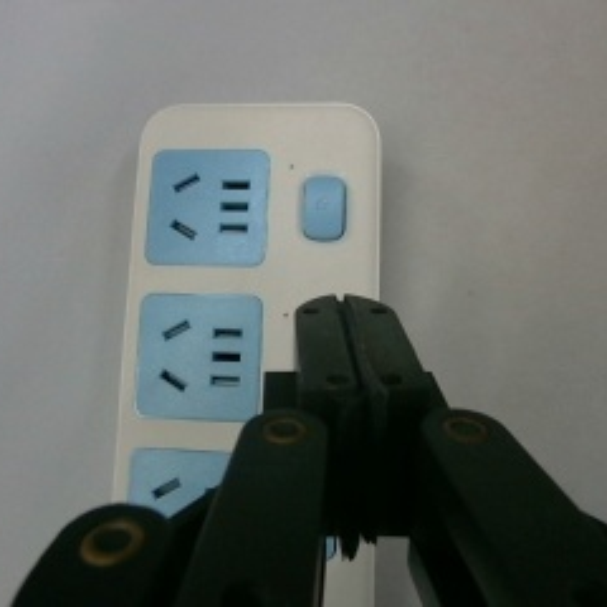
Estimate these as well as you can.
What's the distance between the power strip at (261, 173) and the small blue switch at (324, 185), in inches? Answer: 0.7in
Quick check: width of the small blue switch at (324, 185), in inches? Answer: 0.4in
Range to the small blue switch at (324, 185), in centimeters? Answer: 15.3cm
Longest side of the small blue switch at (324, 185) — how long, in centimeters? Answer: 1.9cm
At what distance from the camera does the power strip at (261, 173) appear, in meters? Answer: 0.156m
